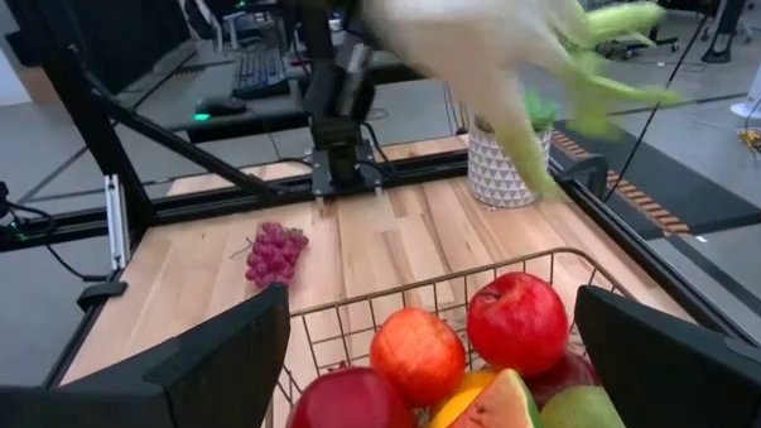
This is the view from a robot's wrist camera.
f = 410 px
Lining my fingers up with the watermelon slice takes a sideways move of 39 millimetres right.
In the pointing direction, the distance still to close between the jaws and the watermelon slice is 63 millimetres.
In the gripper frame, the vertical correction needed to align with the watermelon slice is 111 millimetres down.
